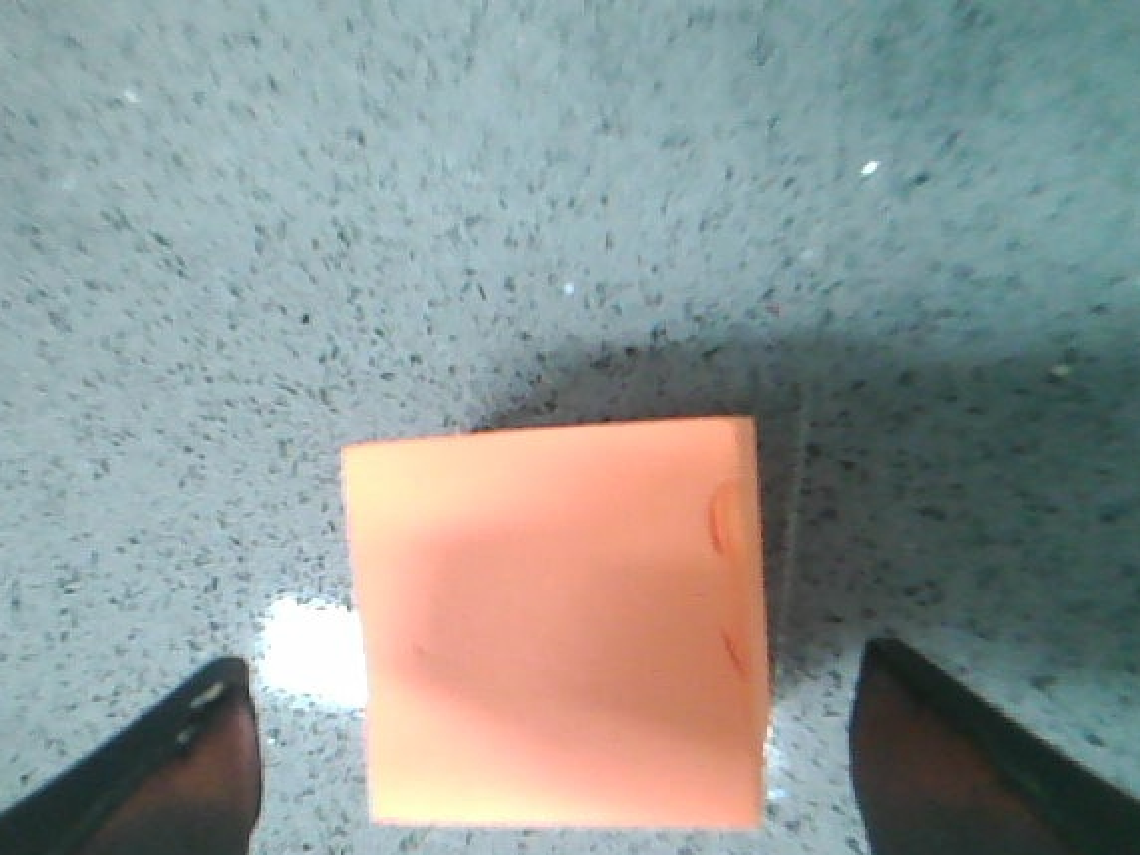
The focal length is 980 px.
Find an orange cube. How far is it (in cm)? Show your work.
Pixel: (561, 598)
Endpoints: (547, 427), (571, 825)
Apparent span = sqrt((571 - 547)^2 + (825 - 427)^2) = 399 px
Real span ≈ 6.1 cm
Distance from the camera = focal length * real span / apparent span = 980 * 6.1 / 399 = 15.0 cm
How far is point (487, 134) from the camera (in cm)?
20.5
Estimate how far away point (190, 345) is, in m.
0.222
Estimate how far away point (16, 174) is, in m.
0.228
